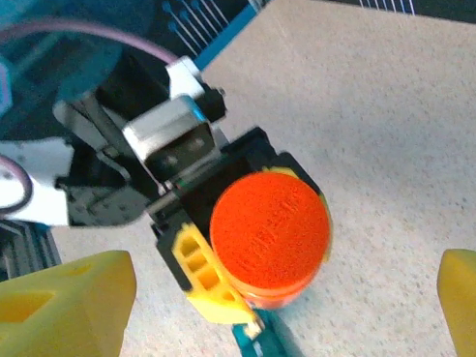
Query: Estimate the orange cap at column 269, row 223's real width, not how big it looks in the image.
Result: 5.1 centimetres
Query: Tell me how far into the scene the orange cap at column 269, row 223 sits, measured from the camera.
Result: 15.9 centimetres
